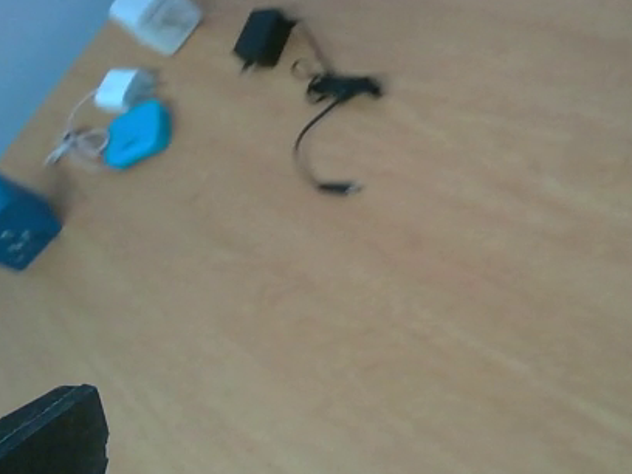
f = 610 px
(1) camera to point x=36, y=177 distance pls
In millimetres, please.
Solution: Roughly 666 mm.
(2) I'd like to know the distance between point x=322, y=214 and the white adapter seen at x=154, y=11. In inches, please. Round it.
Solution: Roughly 12 in.
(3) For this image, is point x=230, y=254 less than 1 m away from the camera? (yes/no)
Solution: Yes.
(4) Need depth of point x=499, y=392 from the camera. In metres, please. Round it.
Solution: Roughly 0.34 m.
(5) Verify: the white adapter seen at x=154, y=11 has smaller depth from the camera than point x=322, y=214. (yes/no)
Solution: No.
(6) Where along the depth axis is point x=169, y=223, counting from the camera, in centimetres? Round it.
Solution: Roughly 54 cm.
